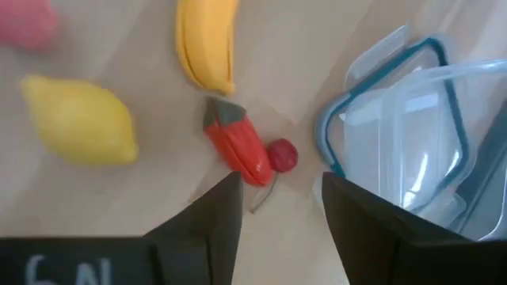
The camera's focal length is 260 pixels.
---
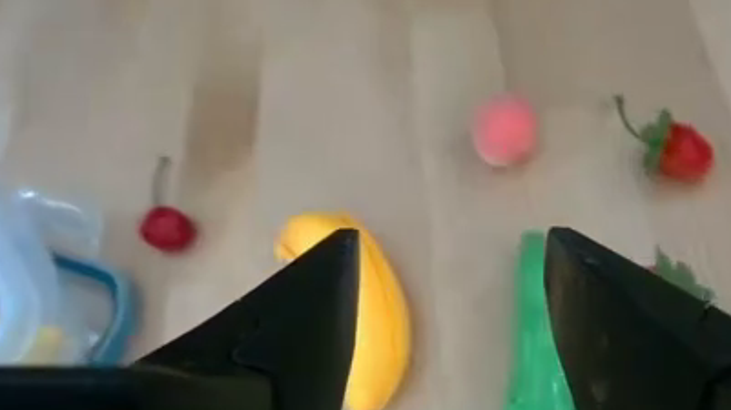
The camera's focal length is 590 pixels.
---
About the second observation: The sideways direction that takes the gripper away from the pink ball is left.
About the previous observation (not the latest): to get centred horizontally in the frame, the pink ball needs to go right.
